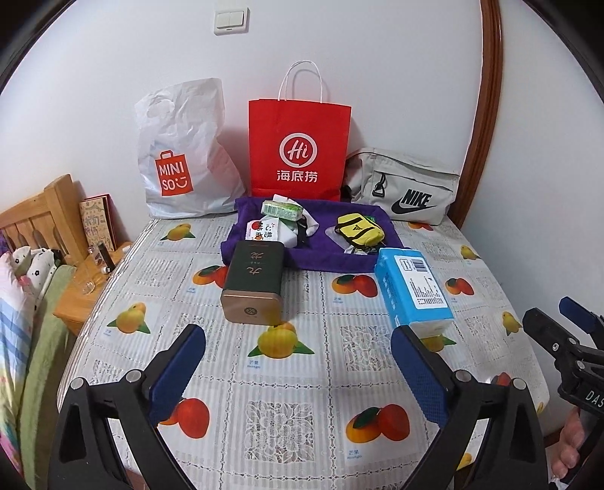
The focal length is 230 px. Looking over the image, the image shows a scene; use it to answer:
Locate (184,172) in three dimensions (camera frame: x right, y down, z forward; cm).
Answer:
(-23.7, -18.7, 41.4)

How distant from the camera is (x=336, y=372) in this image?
0.276 metres

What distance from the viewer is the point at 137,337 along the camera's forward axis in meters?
0.276

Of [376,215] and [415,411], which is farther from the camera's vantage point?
[376,215]

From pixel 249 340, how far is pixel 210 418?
0.412 feet

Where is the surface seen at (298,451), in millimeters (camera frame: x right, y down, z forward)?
(0, 212, 195)

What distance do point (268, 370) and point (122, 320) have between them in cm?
25.4

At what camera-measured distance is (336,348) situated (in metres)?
0.305

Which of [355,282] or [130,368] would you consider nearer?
[130,368]

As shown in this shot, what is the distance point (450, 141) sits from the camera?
57.0 cm

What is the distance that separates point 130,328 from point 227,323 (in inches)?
6.56

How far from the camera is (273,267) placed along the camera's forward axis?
0.329 m

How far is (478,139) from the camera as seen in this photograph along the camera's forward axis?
0.520 meters

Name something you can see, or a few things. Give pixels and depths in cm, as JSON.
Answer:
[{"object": "purple cloth", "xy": [339, 260], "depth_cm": 40.3}, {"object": "tabletop", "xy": [302, 377], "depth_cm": 26.9}, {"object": "purple towel", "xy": [302, 260], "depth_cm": 39.8}]

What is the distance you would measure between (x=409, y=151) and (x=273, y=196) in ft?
1.461

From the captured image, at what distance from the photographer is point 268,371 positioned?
27.1 centimetres

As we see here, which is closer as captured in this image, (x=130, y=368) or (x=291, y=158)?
(x=130, y=368)

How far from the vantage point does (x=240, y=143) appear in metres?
0.565
